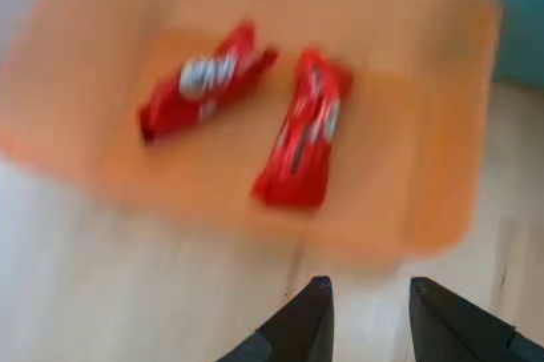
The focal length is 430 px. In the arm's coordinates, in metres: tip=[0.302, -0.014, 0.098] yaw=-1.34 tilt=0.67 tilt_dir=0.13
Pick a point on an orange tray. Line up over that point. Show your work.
Orange tray: at (436, 136)
Going straight down, the gripper lands at: (339, 326)
Gap right in the picture ≈ 0.049 m
Gap up in the picture ≈ 0.094 m
Picture right, in the arm's axes = (cos(yaw), sin(yaw)) = (cos(-1.34), sin(-1.34)) = (0.229, -0.973)
Picture up, in the arm's axes = (-sin(yaw), cos(yaw)) = (0.973, 0.229)
Move = gap right × picture right + gap up × picture up = 0.049 × (0.229, -0.973) + 0.094 × (0.973, 0.229) = (0.103, -0.026) m
New position = tip + move = (0.302, -0.014) + (0.103, -0.026) = (0.405, -0.040) m
Distance to move = √(0.103² + (-0.026)²) = 0.106 m
Lined up to begin with (within 0.02 m)? 0.106 ≥ 0.02, so no
